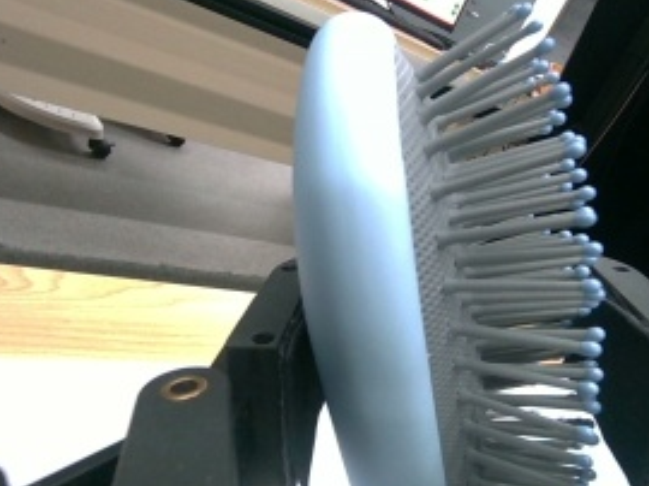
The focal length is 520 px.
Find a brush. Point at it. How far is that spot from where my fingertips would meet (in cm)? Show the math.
Where the fingertips would meet: at (442, 299), depth ≈ 11.4 cm
Brush: at (419, 390), depth ≈ 7.3 cm
Ahead = object depth - fingertip depth = 7.3 - 11.4 = -4.1 cm
Right of the fingertips ≈ -0.7 cm
Down from the fingertips ≈ 1.0 cm
Total distance = √(ahead² + right² + down²) = √((-4.1)² + (-0.7)² + 1.0²) = 4.3 cm
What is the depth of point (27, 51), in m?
1.03
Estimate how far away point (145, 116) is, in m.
1.20
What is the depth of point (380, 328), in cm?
7.1
